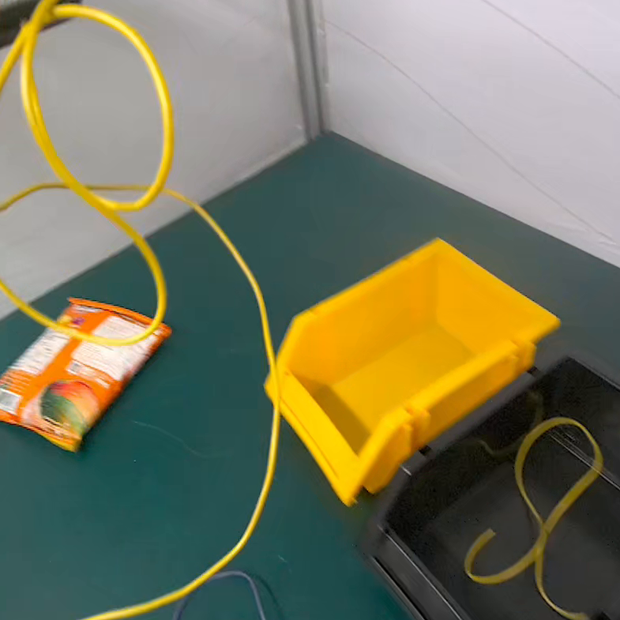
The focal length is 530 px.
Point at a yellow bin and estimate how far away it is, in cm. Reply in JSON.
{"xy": [394, 355], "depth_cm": 46.3}
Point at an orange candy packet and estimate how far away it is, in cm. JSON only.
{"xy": [62, 382], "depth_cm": 50.8}
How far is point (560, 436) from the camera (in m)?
0.381
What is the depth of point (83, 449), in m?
0.484
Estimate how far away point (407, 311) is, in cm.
44.7
